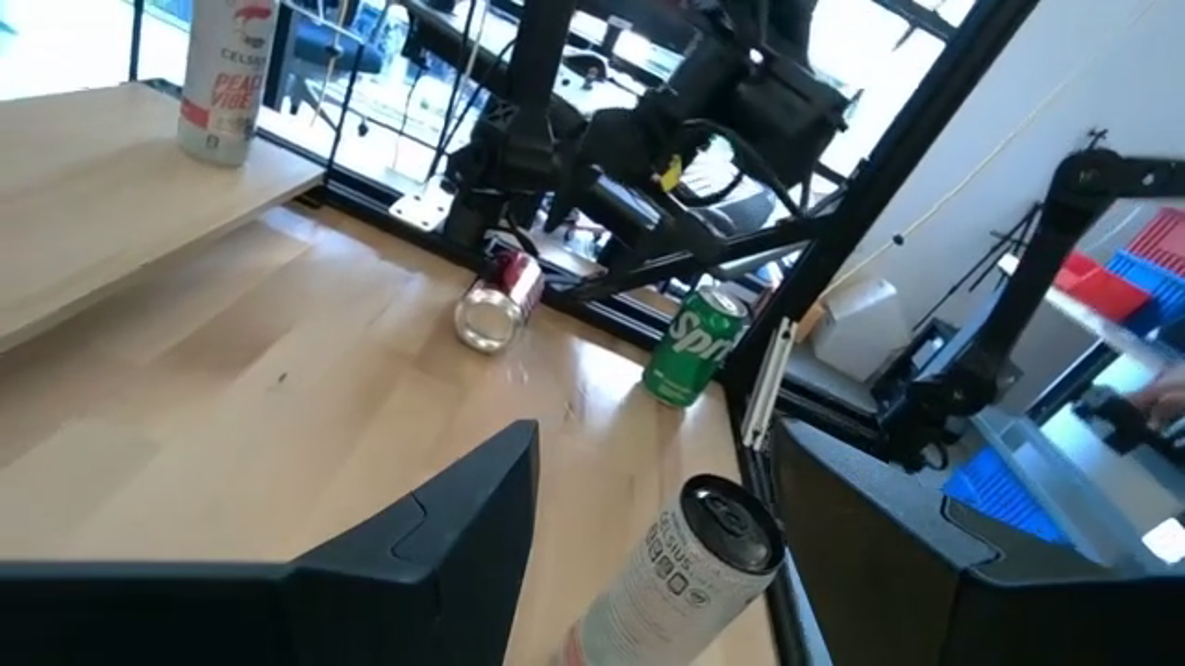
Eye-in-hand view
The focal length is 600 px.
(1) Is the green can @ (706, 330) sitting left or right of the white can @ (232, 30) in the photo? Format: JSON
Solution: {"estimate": "right"}
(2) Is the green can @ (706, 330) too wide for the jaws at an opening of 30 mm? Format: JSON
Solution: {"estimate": true}
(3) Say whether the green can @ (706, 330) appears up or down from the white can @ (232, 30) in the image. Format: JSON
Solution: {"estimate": "down"}
